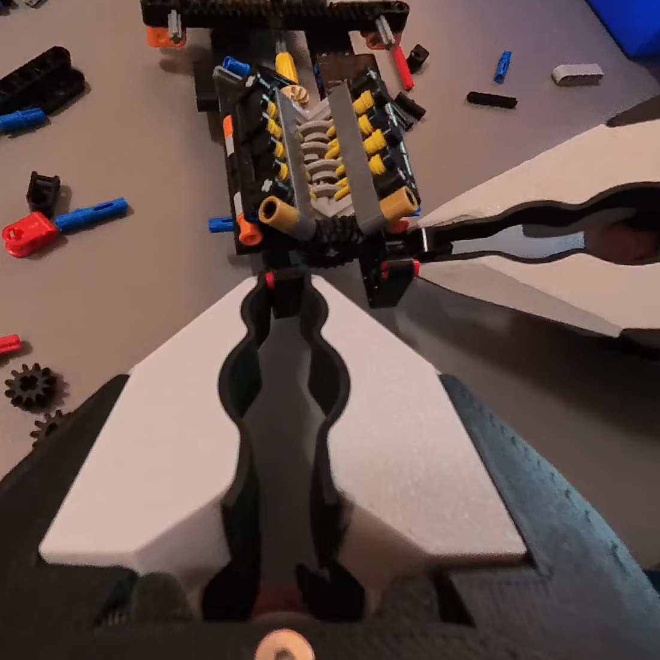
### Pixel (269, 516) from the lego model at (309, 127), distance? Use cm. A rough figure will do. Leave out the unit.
12

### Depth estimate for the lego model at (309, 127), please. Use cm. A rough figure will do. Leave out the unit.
15

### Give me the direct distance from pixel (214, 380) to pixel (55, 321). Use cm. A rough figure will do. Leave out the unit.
8

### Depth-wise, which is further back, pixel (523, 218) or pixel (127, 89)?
pixel (127, 89)

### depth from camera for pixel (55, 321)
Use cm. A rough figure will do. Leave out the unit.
14

